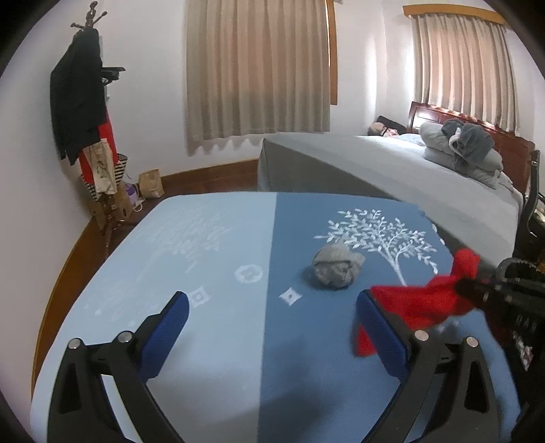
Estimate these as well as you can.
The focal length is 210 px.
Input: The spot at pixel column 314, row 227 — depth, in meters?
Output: 0.331
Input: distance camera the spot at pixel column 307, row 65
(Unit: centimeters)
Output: 163.8
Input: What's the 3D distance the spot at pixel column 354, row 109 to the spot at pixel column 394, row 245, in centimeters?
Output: 267.2
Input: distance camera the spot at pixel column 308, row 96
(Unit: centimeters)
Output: 184.0
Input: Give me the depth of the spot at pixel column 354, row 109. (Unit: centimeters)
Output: 222.0
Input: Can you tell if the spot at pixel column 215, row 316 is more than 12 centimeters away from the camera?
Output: Yes
